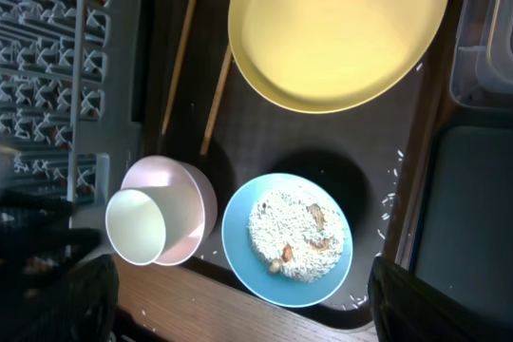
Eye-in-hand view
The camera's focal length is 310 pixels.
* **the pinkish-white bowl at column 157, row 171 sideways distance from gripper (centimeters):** 9.1 left
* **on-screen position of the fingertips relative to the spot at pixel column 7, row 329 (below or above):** above
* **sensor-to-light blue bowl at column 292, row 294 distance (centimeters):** 28.5
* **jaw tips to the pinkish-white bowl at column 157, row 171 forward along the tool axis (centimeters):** 23.1
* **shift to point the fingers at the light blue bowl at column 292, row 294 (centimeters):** 4.8 right; 15.3 down
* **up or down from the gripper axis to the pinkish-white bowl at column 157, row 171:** down
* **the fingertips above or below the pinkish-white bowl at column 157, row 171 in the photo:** below
